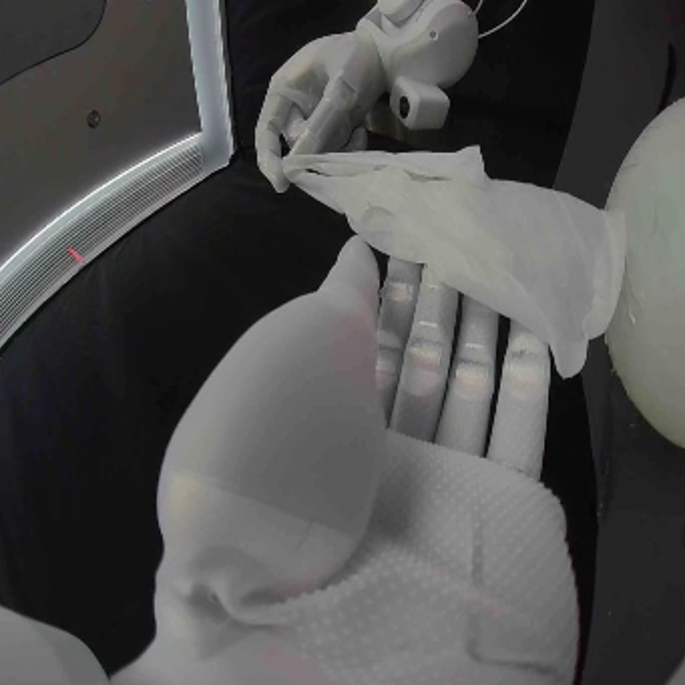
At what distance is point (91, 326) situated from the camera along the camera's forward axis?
73.2cm

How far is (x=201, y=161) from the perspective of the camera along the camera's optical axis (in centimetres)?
123.8

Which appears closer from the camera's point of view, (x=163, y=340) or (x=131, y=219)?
(x=163, y=340)

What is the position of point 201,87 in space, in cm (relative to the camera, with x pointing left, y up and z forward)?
(71.6, 102.1, 101.3)

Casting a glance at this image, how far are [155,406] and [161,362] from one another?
0.390 feet

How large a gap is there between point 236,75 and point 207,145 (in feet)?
1.163

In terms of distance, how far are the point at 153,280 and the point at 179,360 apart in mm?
367

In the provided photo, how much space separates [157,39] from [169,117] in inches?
12.65

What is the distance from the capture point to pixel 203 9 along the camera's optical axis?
2.581ft

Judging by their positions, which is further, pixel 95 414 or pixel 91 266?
pixel 91 266

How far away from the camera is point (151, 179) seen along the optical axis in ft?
3.426

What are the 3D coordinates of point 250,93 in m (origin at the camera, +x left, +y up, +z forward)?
(0.491, 1.053, 1.145)

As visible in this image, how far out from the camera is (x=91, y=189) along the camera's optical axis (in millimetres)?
804

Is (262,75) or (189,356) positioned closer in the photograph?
(189,356)

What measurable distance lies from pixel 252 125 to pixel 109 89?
2.527 ft

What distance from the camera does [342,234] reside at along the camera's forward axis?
1.001m

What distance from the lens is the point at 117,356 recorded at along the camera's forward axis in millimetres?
681

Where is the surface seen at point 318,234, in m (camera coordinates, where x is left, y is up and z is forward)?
(0.092, 0.332, 1.007)

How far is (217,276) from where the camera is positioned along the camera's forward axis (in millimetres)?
875

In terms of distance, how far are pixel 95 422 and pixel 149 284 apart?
458 mm

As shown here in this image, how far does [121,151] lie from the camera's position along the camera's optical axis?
2.788 feet
